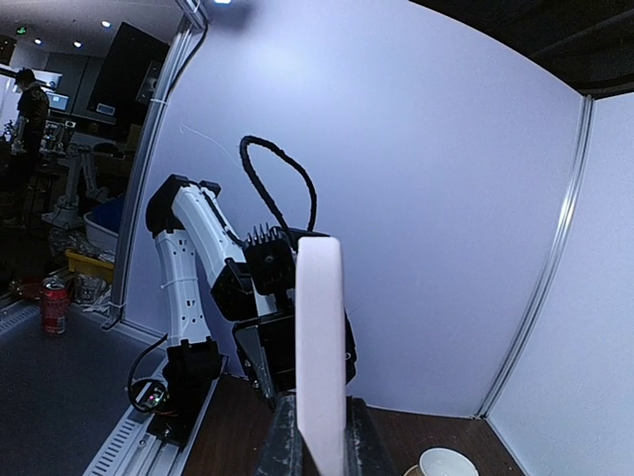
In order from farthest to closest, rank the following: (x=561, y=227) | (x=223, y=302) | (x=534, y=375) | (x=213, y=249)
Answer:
(x=561, y=227), (x=534, y=375), (x=213, y=249), (x=223, y=302)

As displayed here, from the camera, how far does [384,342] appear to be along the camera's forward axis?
75.2cm

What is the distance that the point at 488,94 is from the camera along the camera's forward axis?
0.681 meters

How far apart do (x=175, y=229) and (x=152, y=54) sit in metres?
0.505

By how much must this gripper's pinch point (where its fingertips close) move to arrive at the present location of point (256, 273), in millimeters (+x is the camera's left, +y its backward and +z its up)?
(54, -171, 25)

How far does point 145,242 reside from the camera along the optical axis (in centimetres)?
68.5

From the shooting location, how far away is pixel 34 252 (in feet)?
7.319

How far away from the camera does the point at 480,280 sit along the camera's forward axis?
0.749m

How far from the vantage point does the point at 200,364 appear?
0.481 m

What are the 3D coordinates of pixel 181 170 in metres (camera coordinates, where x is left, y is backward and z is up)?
(0.295, -0.660, 0.138)

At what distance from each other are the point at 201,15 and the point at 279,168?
14.87 inches

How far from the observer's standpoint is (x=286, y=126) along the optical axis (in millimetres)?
662

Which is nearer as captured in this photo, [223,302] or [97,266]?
[223,302]

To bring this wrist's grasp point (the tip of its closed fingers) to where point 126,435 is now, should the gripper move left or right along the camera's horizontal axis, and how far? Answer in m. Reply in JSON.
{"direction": "left", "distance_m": 0.309}

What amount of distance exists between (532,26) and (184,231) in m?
3.186

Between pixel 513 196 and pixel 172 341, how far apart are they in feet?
2.592

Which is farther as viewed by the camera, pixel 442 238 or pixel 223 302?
pixel 442 238

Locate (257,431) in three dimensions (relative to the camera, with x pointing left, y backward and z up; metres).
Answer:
(0.118, -0.533, -0.357)

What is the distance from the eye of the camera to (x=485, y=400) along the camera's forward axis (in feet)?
2.624

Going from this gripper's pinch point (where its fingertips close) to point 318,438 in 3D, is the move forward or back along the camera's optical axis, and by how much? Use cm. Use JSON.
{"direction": "back", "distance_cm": 2.4}

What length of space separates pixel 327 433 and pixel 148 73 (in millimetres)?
893

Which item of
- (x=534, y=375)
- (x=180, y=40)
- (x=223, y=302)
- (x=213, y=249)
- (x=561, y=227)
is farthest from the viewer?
(x=561, y=227)

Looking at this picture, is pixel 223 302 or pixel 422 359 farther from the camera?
pixel 422 359

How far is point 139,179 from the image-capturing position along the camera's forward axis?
25.40 inches

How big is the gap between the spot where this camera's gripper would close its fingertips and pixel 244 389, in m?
0.642

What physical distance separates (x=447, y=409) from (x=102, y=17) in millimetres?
5352

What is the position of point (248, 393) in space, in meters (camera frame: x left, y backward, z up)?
(0.154, -0.642, -0.331)
